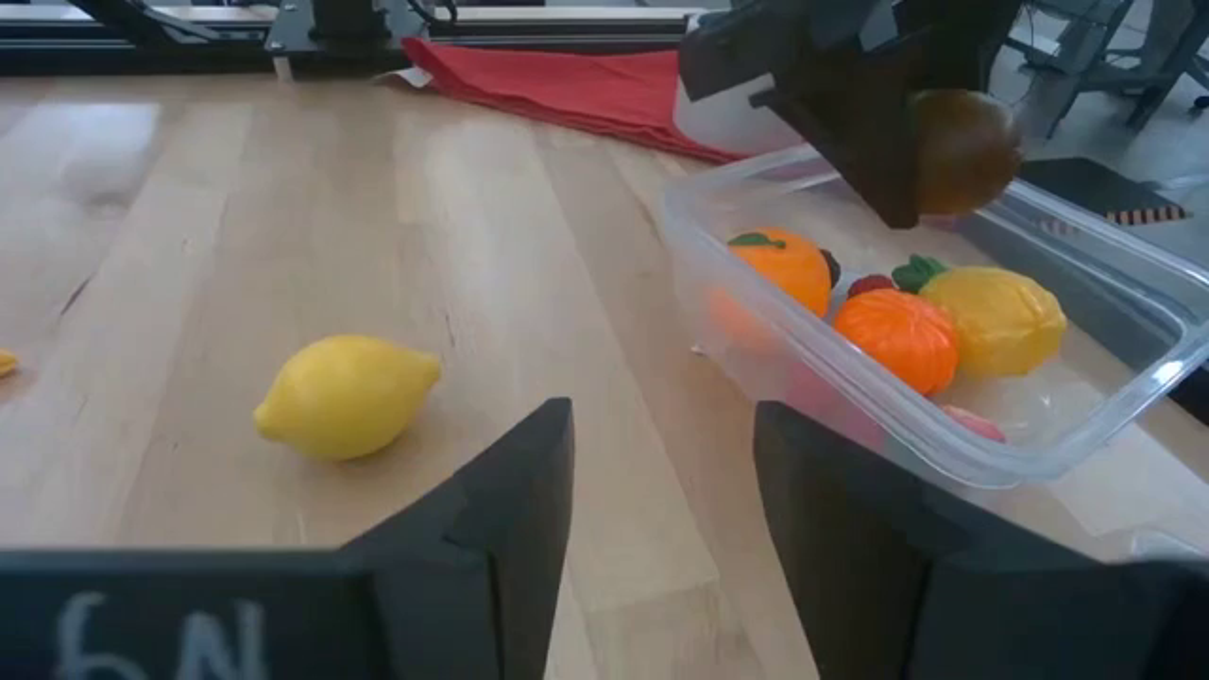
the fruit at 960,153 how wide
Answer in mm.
39 mm

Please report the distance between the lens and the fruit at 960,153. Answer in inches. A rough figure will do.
9 in

